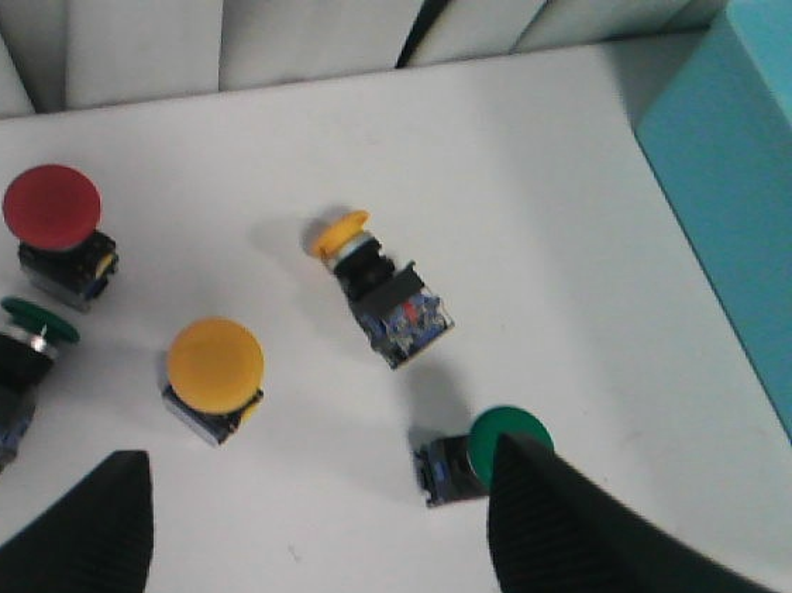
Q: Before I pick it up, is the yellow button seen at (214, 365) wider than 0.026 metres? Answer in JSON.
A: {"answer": true}
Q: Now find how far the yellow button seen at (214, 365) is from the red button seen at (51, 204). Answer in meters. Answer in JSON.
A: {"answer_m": 0.098}
